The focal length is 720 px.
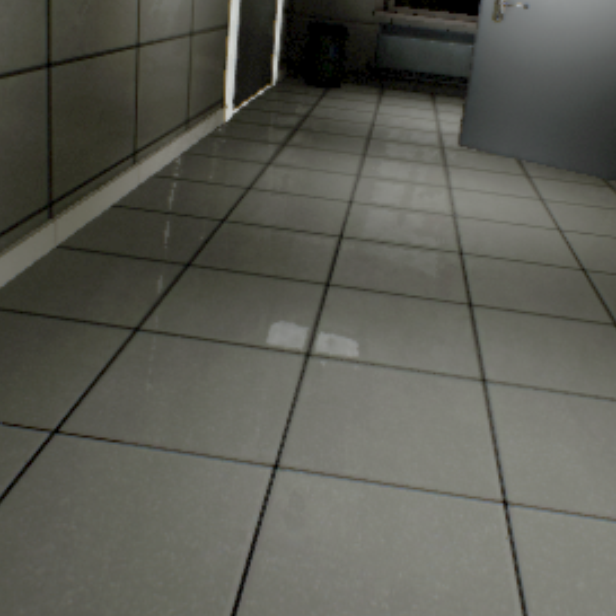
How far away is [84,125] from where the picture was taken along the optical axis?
107 inches

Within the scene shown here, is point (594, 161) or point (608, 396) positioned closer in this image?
point (608, 396)

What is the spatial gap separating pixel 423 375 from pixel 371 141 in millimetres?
2963

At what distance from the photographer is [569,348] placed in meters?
2.28

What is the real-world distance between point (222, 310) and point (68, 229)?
2.62 ft

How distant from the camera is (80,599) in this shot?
1.32 metres

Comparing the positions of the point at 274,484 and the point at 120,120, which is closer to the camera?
the point at 274,484

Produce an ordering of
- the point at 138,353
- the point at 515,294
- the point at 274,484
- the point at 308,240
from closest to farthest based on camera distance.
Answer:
the point at 274,484, the point at 138,353, the point at 515,294, the point at 308,240

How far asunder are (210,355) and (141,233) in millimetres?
954

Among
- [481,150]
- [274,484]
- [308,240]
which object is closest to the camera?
[274,484]

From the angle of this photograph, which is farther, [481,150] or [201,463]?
[481,150]

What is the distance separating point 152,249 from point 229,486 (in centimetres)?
131

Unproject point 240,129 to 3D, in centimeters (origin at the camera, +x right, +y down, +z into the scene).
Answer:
(-44, -119, 464)

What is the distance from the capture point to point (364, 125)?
5178 mm

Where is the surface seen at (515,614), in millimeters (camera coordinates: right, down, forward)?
(370, 527, 1360)

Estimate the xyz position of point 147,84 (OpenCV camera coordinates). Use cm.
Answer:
(-74, -106, 328)

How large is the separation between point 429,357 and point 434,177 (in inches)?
82.7

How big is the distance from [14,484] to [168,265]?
3.78ft

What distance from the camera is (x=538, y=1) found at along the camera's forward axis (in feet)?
13.4

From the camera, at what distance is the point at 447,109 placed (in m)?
6.19

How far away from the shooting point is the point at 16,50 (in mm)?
2133

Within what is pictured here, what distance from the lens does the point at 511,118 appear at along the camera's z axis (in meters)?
4.43

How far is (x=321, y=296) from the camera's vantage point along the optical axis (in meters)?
2.46
